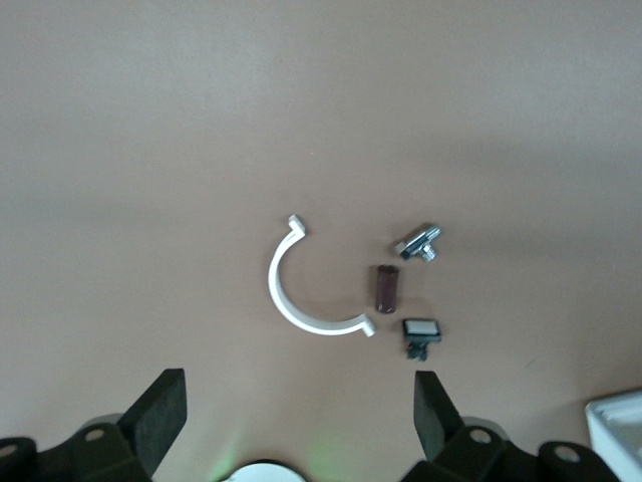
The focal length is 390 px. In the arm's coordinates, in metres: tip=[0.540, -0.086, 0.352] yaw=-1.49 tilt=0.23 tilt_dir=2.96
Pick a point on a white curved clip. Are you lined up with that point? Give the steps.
White curved clip: pixel (308, 323)
Going straight down, the gripper lands at: (332, 207)
Offset right in the image ~ -0.037 m
Offset up in the image ~ -0.167 m
Image right, in the arm's axes = (cos(yaw), sin(yaw)) = (cos(-1.49), sin(-1.49)) = (0.081, -0.997)
Image up, in the arm's axes = (-sin(yaw), cos(yaw)) = (0.997, 0.081)
Move = offset right * image right + offset up * image up = -0.037 * (0.081, -0.997) + (-0.167) * (0.997, 0.081) = (-0.169, 0.023) m
New position = tip + move = (0.540, -0.086) + (-0.169, 0.023) = (0.371, -0.063) m
Length of the move = sqrt((-0.169)**2 + 0.023**2) = 0.171 m
Lined up (within 0.02 m)? 0.171 >= 0.02, so no
